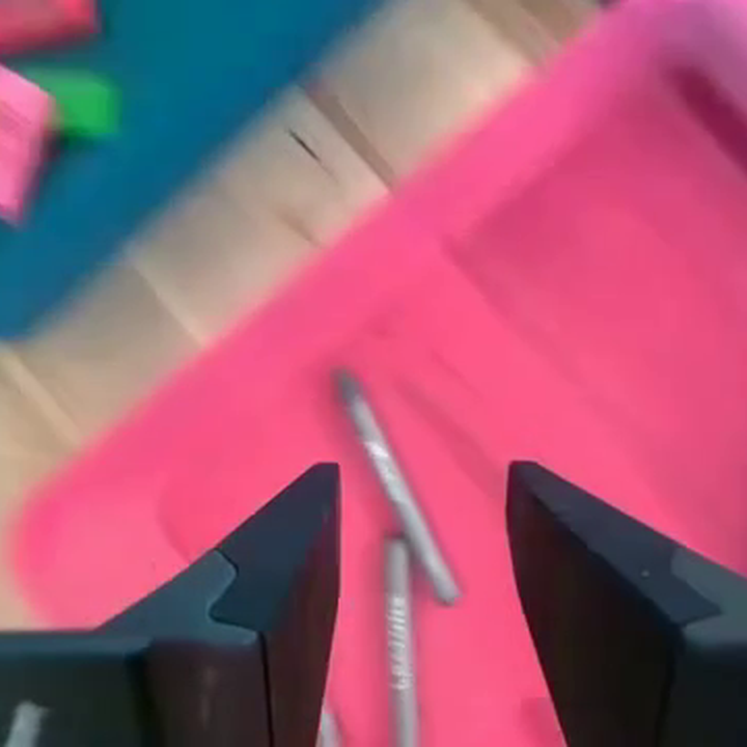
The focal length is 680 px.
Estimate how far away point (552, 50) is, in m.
0.231
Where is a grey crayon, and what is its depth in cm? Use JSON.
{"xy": [393, 480], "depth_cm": 22.9}
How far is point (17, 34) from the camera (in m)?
0.243
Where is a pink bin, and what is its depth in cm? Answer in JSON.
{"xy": [716, 204], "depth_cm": 22.5}
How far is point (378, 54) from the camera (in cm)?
24.0
